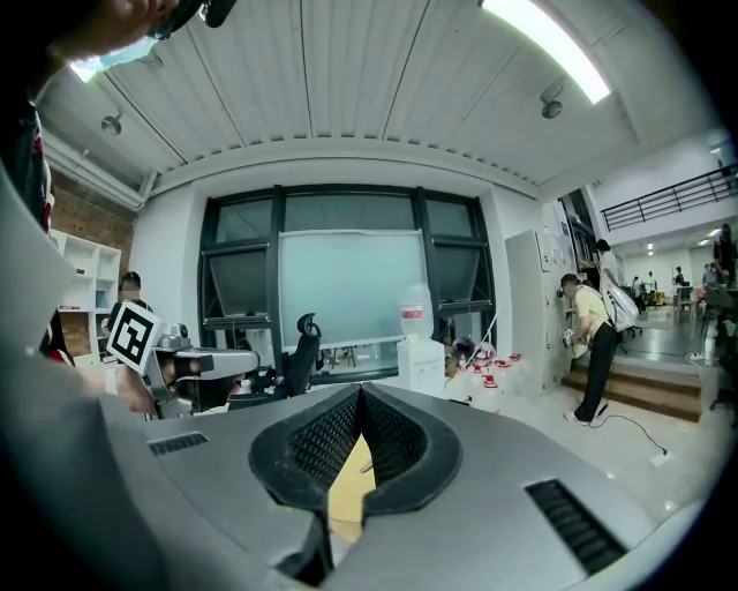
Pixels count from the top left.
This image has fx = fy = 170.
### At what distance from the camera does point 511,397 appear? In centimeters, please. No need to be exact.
around 134 centimeters

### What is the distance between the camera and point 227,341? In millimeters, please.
around 1677 millimeters

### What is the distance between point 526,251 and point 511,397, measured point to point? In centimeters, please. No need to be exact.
around 153 centimeters

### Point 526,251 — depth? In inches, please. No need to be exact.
around 56 inches

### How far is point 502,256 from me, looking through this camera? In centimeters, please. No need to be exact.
around 173 centimeters

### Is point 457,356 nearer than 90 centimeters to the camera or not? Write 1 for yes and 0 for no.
0

